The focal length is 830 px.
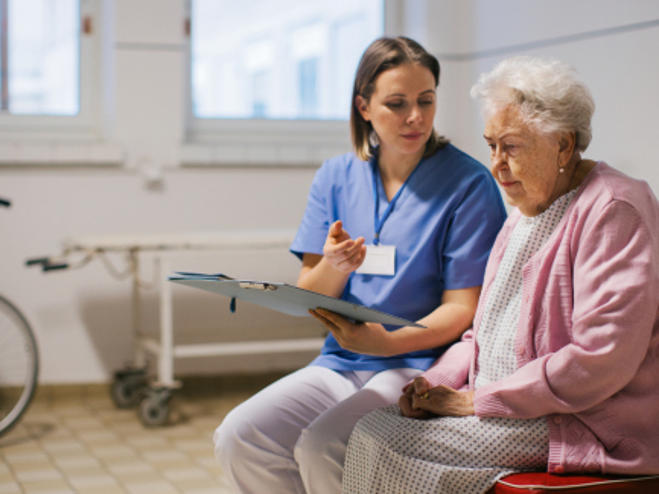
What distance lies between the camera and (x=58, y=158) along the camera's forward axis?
3834 millimetres

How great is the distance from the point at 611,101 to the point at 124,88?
85.6 inches

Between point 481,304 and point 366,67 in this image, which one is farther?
point 366,67

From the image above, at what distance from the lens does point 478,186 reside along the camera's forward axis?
1800 mm

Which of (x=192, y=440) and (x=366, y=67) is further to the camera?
(x=192, y=440)

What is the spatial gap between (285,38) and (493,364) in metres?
3.27

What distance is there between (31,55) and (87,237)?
119 cm

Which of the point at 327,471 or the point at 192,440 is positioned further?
the point at 192,440

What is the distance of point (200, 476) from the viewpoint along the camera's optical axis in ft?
9.25

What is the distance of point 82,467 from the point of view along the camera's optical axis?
2936 mm

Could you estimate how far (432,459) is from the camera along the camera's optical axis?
1385 mm

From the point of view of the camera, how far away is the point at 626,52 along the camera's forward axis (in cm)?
307

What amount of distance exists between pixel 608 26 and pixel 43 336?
110 inches

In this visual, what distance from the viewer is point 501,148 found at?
1473mm

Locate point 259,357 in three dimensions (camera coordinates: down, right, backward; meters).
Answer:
(0.56, -0.35, -4.18)

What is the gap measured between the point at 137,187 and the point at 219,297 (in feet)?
2.18

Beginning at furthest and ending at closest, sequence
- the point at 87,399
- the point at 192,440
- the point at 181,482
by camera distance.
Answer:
the point at 87,399 > the point at 192,440 > the point at 181,482

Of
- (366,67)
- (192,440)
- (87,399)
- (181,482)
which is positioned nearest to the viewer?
(366,67)

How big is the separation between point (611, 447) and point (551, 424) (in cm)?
10

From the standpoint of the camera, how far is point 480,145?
402 cm

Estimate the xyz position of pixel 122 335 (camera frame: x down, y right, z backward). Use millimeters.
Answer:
(420, -984, -4001)

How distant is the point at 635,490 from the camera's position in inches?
51.2

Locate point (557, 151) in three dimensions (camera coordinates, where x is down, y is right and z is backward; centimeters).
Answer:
(-17, 40, -145)
